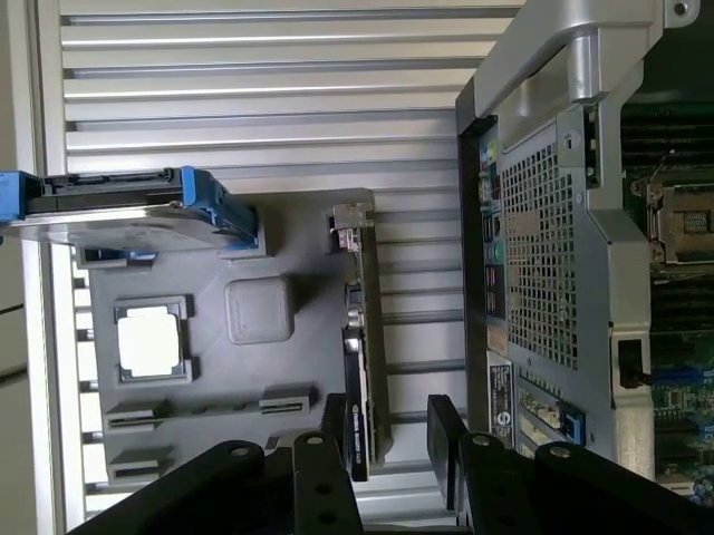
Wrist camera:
Can you estimate how far the spot at pixel (x=445, y=301) is from the gpu at (x=365, y=336)? Answer in a sentence.
It's about 10.5 cm.
Tell me how far it is between the spot at pixel (x=166, y=331) and the spot at pixel (x=607, y=80). Tell me briefly.
approx 30.2 cm
Estimate the depth separation of the spot at pixel (x=166, y=331) relative to the spot at pixel (x=587, y=215). Tell me briefly.
12.7 cm, approximately.
What's the 3D distance the spot at pixel (x=587, y=215) to the spot at pixel (x=170, y=394)? Answer in a sentence.
My estimate is 30.2 cm.
how much farther is the spot at pixel (x=170, y=394) compared to the gpu at (x=365, y=336)
Tell me briefly.
6.6 cm farther.
From where this photo was taken, how far away is the spot at pixel (x=607, y=80)? Tell me briefly.
17.9 cm or so.
Say the depth of the spot at pixel (x=445, y=301). Answer in a sentence.
That's 34.6 cm.
What's the depth to the spot at pixel (x=502, y=349)? Tell me briefly.
Maybe 29.6 cm.
